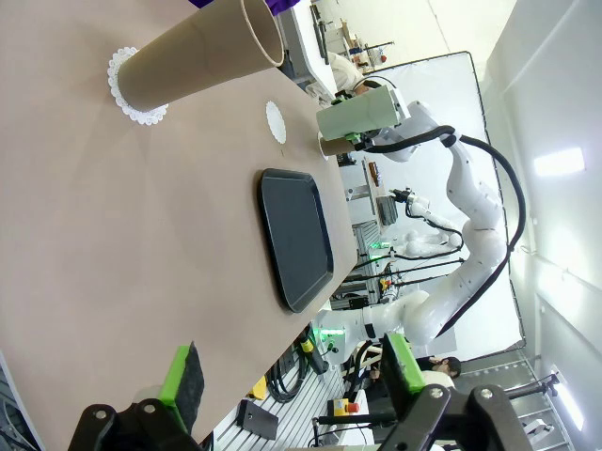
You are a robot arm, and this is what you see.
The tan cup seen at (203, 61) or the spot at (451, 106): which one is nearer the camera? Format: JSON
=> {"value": "tan cup seen at (203, 61)"}
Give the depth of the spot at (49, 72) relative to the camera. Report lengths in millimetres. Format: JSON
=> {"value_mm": 212}
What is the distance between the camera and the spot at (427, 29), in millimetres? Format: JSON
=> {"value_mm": 3461}
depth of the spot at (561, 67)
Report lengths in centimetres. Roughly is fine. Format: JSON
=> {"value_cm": 210}
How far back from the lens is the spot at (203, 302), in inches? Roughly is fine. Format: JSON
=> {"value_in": 15}
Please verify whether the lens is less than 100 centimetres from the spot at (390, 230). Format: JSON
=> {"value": false}
